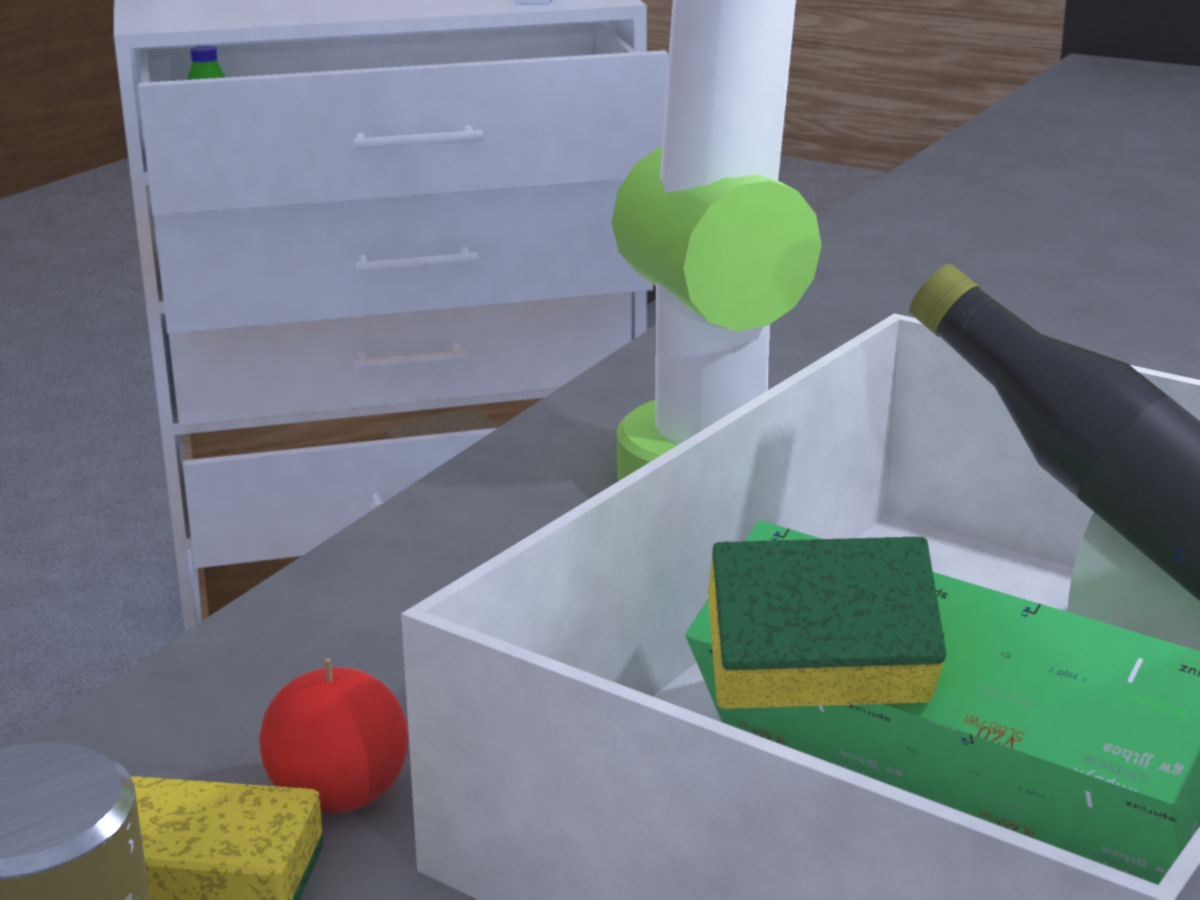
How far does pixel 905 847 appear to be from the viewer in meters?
0.590

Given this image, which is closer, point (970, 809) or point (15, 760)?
point (15, 760)

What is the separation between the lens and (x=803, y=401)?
91.6cm

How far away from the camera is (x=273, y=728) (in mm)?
764

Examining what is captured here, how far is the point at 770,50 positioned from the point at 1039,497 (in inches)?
10.80

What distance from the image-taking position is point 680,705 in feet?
2.802

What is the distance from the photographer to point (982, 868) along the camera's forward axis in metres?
0.574

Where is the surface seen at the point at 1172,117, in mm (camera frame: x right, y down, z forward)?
(577, -335, 1848)

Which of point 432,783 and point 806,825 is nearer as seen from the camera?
point 806,825

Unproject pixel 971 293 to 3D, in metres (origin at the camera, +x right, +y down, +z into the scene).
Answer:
(0.171, -0.072, 0.843)

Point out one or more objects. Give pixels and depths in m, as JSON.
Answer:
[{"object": "box", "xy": [1022, 727], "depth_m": 0.713}]

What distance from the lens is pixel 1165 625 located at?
83.7cm

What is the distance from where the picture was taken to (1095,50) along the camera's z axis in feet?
6.908

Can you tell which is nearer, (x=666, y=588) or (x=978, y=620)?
(x=978, y=620)

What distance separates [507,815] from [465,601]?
0.276 feet

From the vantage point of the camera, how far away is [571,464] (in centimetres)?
110.6

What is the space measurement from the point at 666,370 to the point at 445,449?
118.7cm

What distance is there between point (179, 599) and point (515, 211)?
2.546ft
